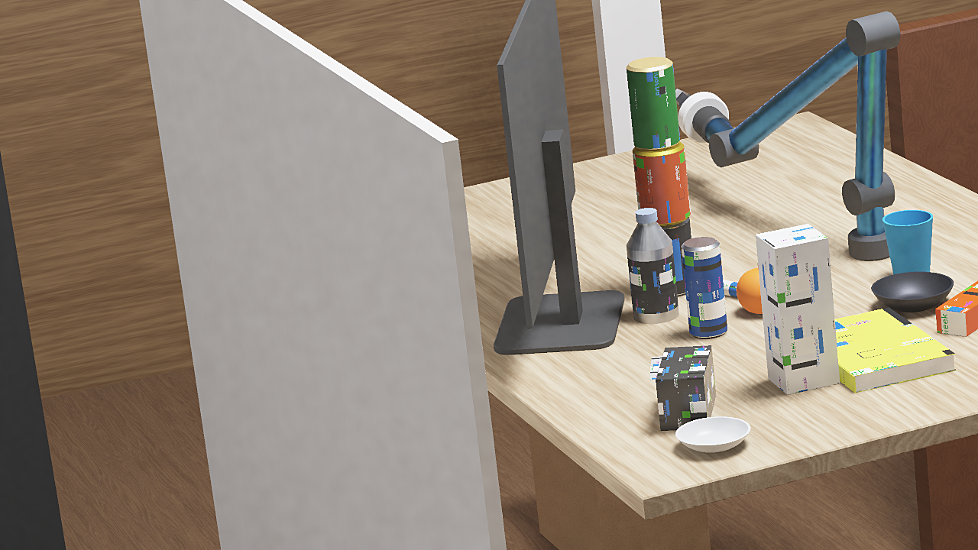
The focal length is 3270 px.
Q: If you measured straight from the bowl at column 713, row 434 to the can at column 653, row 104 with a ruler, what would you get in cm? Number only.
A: 62
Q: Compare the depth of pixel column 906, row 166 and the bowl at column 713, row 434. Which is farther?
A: pixel column 906, row 166
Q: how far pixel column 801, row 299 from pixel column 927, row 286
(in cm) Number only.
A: 39
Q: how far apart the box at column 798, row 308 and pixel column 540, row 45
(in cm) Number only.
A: 59
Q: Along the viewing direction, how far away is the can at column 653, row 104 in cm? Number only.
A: 460
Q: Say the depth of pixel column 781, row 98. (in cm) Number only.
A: 482
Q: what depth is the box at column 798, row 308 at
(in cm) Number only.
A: 425
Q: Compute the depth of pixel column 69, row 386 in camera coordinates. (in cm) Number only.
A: 730
